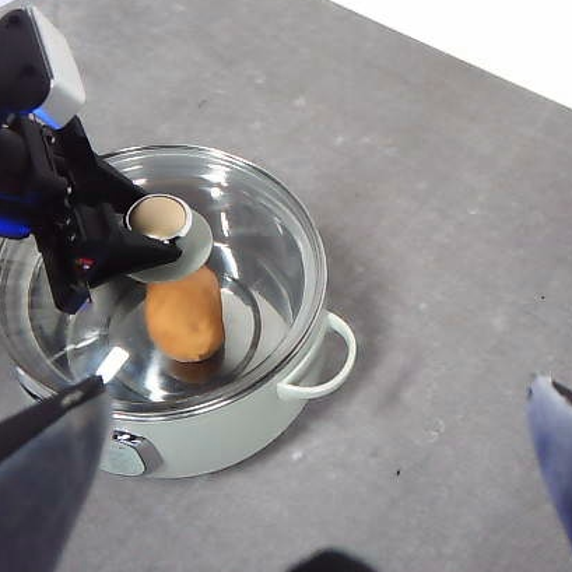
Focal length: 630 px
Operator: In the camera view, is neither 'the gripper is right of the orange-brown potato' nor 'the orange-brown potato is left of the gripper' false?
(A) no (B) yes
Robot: (B) yes
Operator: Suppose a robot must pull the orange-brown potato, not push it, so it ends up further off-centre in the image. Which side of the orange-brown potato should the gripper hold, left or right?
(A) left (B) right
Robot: (A) left
